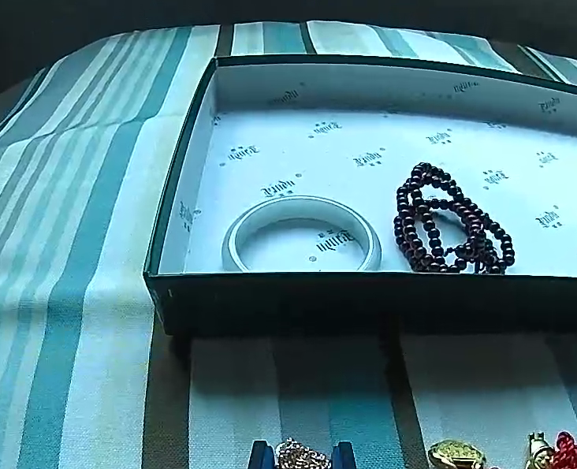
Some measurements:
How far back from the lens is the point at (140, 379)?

7 inches

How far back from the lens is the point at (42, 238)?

9 inches

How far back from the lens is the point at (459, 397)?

7 inches

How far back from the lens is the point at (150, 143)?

12 inches

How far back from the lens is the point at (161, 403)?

6 inches

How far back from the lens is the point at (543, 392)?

7 inches

